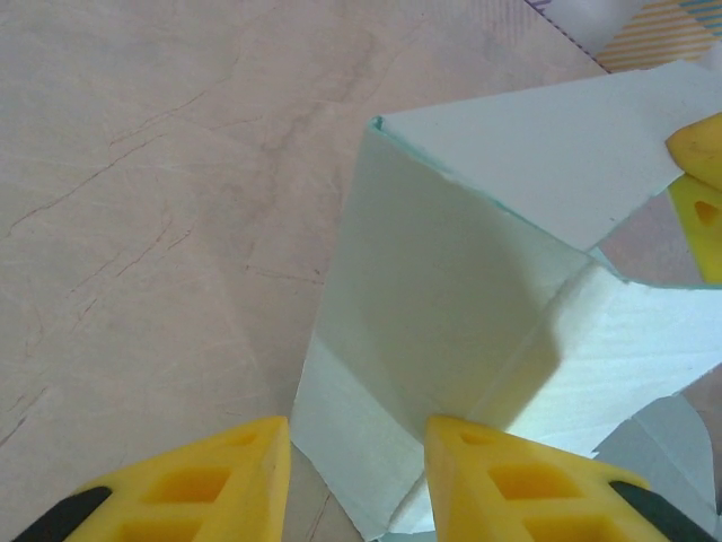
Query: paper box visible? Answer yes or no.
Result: yes
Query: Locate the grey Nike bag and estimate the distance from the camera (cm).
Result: not visible
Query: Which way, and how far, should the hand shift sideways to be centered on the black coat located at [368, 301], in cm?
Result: not in frame
